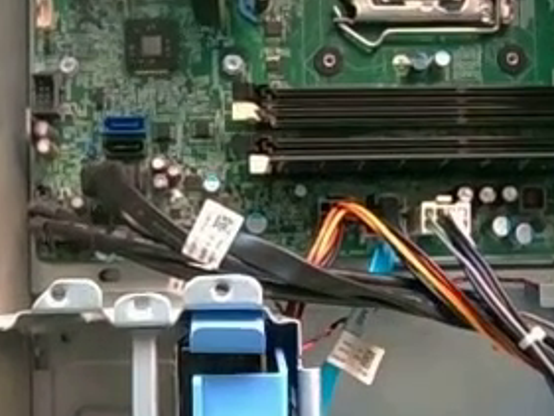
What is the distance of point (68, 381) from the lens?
0.314 m

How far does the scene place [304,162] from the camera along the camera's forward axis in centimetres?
29.2

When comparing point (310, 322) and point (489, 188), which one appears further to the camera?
point (489, 188)

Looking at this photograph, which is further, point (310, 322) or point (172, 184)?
point (172, 184)

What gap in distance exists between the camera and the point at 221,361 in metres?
0.170

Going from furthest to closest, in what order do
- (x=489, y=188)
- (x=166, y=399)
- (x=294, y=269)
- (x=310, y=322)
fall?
(x=489, y=188)
(x=310, y=322)
(x=294, y=269)
(x=166, y=399)

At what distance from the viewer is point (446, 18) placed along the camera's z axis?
1.063 ft

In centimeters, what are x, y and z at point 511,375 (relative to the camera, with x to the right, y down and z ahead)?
(10.0, 7.2, 33.2)

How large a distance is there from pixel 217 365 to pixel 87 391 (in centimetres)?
16.4

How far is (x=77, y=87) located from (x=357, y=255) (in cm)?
13.0

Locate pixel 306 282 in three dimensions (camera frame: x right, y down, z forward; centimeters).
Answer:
(0.9, 2.4, 24.9)

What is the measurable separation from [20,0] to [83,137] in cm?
5.7

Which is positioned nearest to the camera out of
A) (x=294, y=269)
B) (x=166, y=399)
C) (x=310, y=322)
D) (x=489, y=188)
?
(x=166, y=399)

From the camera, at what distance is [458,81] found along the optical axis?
0.325 metres

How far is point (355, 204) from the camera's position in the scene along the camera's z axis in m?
0.287

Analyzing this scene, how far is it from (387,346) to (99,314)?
0.183 meters

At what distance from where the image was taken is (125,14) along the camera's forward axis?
1.050 ft

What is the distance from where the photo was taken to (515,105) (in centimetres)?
32.0

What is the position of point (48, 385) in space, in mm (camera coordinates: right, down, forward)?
(-95, 73, 313)

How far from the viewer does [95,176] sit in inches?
10.48

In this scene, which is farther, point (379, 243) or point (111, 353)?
point (111, 353)

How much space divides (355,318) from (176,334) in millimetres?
110

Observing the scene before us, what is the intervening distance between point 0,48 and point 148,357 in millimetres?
154
